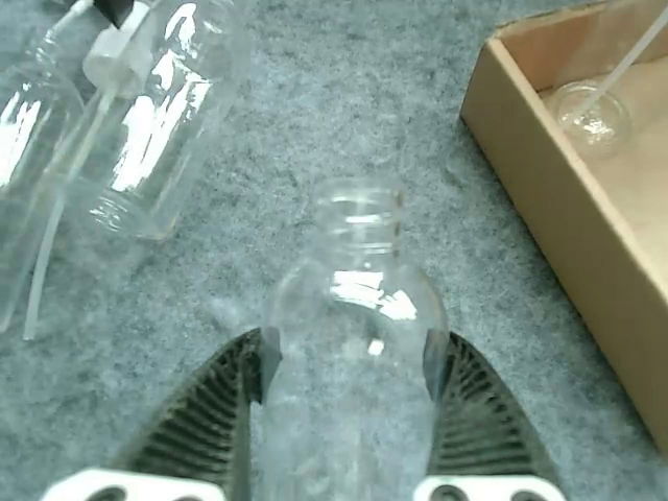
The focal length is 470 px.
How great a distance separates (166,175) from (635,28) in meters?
0.20

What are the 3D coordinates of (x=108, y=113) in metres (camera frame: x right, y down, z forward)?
(-0.099, -0.057, 0.197)

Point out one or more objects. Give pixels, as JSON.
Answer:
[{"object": "uncapped bottle", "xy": [355, 283]}]

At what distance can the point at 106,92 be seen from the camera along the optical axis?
0.20 metres

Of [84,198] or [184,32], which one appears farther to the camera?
[184,32]

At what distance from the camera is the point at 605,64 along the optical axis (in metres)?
0.21

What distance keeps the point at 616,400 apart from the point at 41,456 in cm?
19.0

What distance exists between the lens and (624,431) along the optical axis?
0.16m

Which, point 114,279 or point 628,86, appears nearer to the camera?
point 114,279

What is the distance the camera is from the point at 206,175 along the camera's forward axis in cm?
18.8

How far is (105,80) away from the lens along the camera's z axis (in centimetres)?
20.1

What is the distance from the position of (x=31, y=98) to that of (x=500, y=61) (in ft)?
0.62

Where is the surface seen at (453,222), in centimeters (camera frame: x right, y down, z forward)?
(4.3, -1.1, 18.6)

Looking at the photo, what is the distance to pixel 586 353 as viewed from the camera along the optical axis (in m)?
0.17

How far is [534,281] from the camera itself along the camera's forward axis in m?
0.18

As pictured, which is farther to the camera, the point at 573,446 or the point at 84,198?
the point at 84,198

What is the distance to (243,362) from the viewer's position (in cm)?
10.4

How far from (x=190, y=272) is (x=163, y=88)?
3.42 inches
